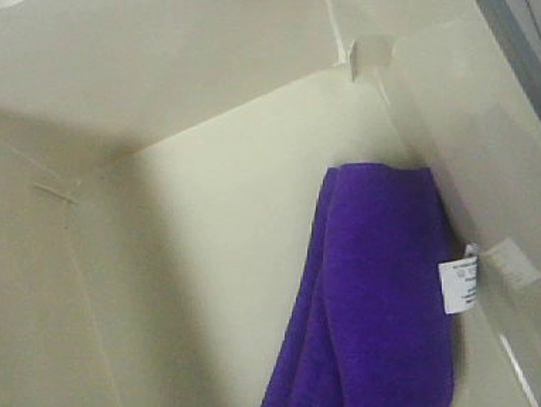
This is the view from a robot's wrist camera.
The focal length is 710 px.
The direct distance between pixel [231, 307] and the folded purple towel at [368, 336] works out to ten centimetres.
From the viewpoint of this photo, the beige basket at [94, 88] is thirty-six centimetres away.
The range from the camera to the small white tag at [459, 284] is thirty-six centimetres.
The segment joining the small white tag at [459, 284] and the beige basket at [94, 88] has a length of twenty-one centimetres.
